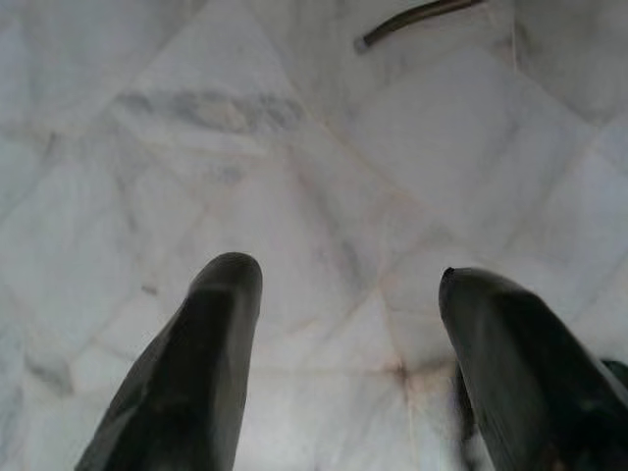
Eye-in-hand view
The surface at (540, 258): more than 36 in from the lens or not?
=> No
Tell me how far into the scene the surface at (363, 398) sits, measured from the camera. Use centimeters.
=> 64.3 cm
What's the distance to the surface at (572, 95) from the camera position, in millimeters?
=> 763 mm
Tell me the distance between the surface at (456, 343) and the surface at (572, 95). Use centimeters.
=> 85.6 cm
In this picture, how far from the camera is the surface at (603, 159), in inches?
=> 27.1 in
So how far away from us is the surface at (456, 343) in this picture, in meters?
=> 0.091 m
